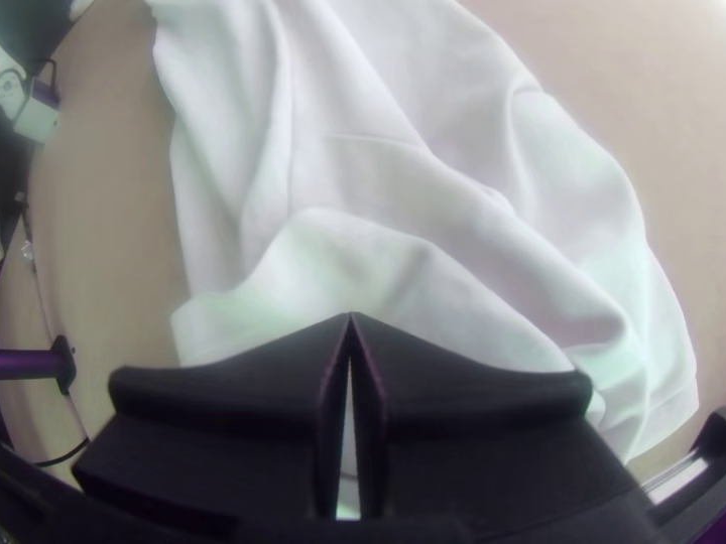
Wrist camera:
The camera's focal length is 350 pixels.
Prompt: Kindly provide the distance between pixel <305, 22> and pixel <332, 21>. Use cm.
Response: 1.7

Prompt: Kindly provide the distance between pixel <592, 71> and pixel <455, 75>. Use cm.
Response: 8.6

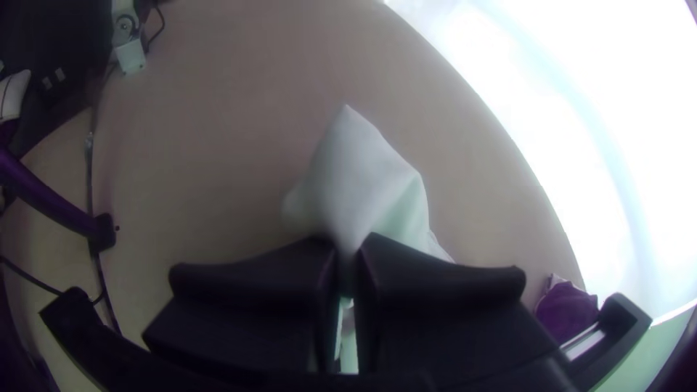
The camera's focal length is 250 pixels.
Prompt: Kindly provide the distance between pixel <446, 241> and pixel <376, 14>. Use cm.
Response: 58.1

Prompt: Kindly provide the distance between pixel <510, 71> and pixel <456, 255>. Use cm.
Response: 51.6

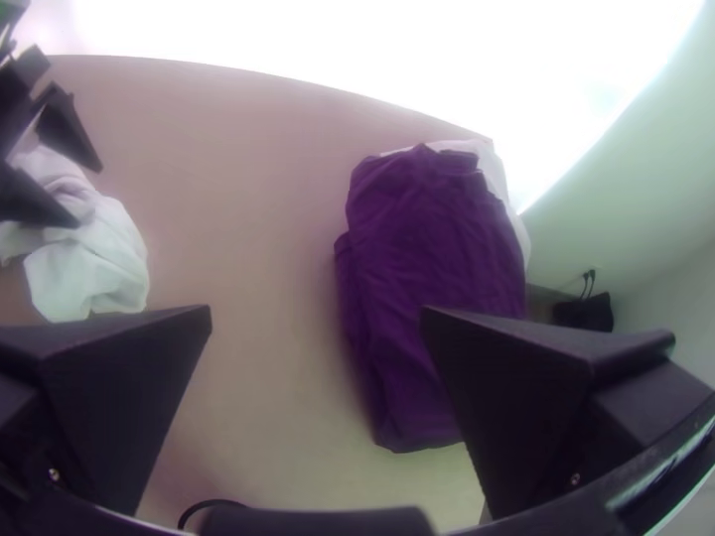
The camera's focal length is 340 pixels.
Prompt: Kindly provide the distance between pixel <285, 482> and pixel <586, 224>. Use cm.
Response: 108.4

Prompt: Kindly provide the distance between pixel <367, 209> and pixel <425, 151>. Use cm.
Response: 9.1

